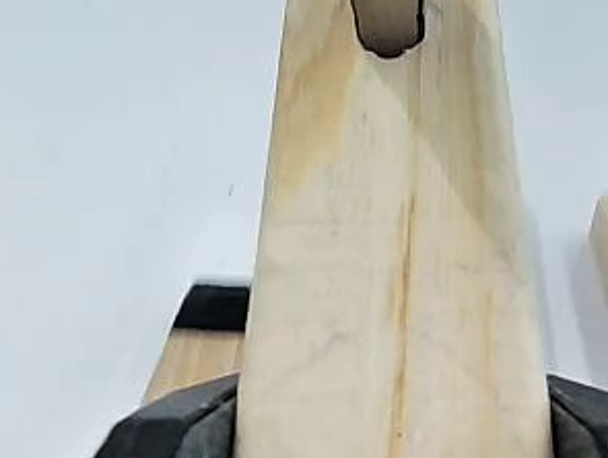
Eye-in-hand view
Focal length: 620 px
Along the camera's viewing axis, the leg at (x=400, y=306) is nine centimetres out.
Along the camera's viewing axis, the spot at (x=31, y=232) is twenty-seven centimetres out.
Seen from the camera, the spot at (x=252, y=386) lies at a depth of nine centimetres.
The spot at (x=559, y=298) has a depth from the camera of twenty centimetres.
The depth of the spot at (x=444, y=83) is twelve centimetres.
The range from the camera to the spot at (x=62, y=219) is twenty-seven centimetres.
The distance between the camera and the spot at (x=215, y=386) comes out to nine centimetres.
